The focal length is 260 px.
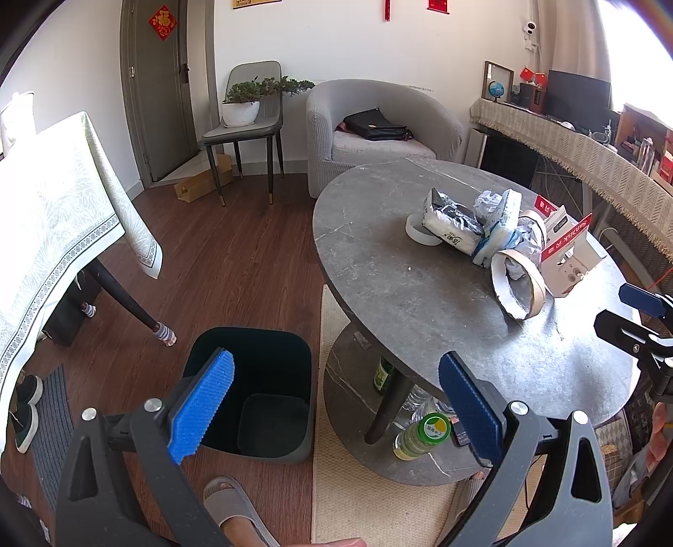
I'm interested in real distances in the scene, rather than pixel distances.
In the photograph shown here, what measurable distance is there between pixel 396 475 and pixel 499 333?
391 millimetres

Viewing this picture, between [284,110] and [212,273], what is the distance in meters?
1.132

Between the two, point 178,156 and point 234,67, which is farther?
point 178,156

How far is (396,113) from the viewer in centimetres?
121.6

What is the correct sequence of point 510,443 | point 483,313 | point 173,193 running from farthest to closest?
point 173,193
point 483,313
point 510,443

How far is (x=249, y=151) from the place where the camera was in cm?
155.8

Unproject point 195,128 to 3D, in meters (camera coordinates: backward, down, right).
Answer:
(-2.130, -1.601, -1.482)

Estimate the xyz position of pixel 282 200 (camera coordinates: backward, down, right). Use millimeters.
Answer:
(-1379, -439, -286)

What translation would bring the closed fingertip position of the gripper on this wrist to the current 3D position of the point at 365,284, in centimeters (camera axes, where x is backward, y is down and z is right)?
(-5.8, -3.1, 2.3)

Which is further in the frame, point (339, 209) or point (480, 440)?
point (339, 209)

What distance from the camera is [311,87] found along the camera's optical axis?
3.741ft

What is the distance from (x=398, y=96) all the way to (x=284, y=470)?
1.717m

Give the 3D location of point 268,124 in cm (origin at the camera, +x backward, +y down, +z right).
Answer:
(-111.3, -78.0, -33.1)

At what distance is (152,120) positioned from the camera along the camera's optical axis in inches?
59.17

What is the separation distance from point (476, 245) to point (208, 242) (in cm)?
115.8

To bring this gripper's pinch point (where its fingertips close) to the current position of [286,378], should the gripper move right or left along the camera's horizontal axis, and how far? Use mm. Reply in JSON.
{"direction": "left", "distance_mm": 107}

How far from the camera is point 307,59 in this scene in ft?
3.740

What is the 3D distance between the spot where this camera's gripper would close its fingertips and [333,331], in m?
0.649

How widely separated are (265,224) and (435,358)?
1.162 metres

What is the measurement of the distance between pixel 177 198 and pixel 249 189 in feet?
1.774

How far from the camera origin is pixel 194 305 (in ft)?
2.709

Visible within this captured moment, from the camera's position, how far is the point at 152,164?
5.508ft

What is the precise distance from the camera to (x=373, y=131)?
3.559 feet

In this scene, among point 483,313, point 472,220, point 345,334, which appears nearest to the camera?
point 483,313

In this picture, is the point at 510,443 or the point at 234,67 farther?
the point at 234,67

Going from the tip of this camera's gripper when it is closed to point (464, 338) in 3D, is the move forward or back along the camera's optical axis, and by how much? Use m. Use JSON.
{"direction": "forward", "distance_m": 0.022}

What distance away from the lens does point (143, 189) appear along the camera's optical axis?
1.694 metres
